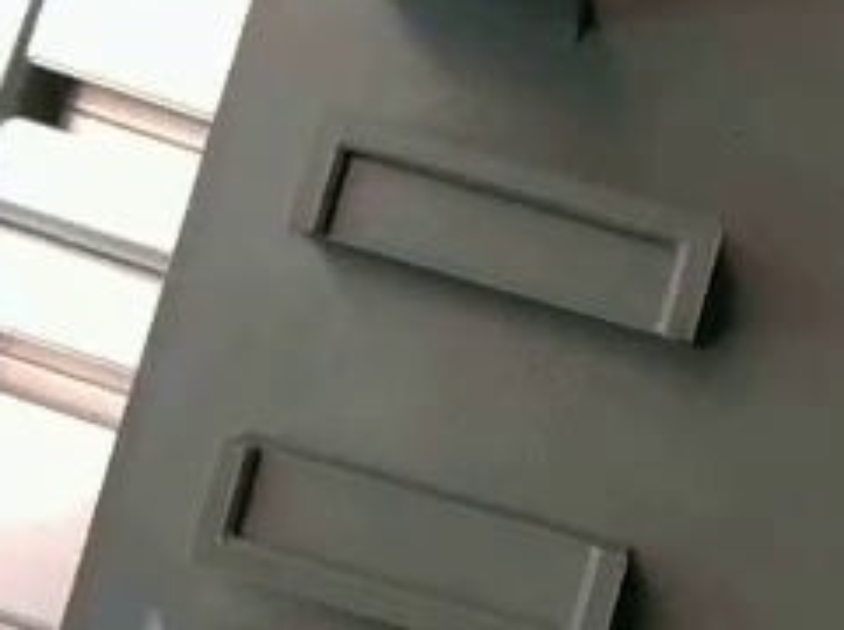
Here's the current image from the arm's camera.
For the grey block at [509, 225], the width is 1.7 centimetres.
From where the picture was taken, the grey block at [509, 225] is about 19.2 centimetres away.
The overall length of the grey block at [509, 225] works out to 5.7 centimetres.
